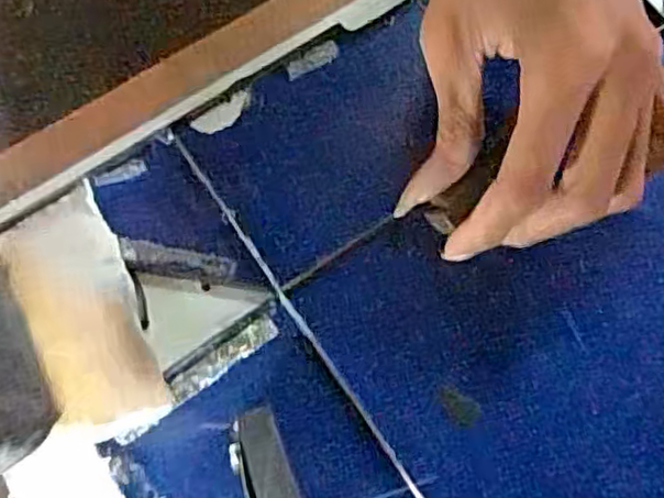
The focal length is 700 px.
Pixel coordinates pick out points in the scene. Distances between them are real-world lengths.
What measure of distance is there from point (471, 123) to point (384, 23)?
2.85 inches

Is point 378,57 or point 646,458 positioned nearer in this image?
point 646,458

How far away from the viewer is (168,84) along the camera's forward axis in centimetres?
29.1

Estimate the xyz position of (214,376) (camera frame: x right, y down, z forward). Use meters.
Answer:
(-0.041, 0.044, 0.262)

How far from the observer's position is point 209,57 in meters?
0.29

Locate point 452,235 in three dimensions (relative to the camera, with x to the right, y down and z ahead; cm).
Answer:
(4.3, -0.5, 24.8)

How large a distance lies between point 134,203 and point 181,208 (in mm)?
18

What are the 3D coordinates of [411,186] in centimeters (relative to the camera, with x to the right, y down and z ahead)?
(3.0, -2.4, 26.3)

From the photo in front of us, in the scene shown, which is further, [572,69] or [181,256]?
[181,256]

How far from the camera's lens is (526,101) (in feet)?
0.69

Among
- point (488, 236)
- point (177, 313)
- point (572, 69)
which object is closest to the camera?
point (572, 69)

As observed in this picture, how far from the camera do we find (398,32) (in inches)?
11.31

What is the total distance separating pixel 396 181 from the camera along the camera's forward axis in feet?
0.93

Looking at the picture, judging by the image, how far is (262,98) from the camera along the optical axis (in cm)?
29.0

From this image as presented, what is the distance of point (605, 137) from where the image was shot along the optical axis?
213 mm

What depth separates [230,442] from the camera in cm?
25.7

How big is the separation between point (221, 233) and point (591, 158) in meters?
0.14

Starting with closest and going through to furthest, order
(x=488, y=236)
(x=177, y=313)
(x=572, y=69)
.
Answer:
(x=572, y=69)
(x=488, y=236)
(x=177, y=313)

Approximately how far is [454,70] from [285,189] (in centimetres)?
8.6

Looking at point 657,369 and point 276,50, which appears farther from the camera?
point 276,50

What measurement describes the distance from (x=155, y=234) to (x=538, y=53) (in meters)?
0.16

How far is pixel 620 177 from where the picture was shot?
8.79 inches

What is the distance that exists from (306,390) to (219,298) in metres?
0.05
